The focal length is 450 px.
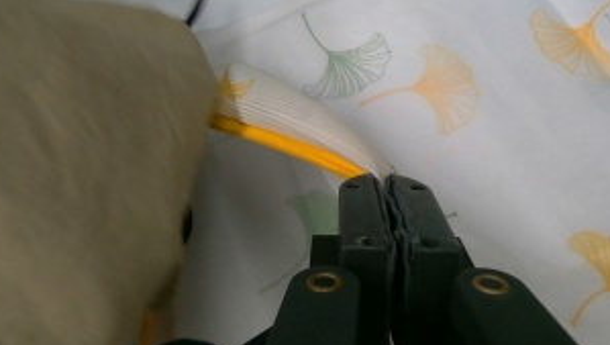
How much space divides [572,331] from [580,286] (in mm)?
19

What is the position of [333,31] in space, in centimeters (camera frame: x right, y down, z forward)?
(1.7, -8.4, 26.5)

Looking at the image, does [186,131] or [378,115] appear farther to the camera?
[378,115]

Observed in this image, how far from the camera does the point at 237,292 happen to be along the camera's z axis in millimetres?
216

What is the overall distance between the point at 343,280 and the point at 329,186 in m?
0.157

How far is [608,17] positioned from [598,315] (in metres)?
0.156

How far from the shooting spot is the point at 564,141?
0.206 meters

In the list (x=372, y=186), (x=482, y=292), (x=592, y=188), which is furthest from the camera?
(x=592, y=188)

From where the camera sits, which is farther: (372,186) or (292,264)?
(292,264)

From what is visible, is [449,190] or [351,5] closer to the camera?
[449,190]

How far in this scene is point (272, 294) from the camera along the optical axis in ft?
0.693

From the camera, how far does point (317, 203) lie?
0.737 ft

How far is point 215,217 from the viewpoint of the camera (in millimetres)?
235

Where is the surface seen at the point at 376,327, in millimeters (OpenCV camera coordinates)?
(13, 27, 77)

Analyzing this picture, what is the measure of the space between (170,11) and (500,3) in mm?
211

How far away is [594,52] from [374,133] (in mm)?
122

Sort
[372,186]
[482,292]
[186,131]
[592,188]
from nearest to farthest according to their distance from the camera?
[482,292]
[372,186]
[186,131]
[592,188]

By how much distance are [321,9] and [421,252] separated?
23.1 cm

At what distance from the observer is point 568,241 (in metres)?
0.189

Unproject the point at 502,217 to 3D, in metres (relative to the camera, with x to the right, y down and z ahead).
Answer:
(0.092, 0.021, 0.200)

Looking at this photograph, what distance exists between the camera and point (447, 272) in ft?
0.241

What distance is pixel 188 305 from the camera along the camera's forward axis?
0.723 ft

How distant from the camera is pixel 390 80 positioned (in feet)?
0.797
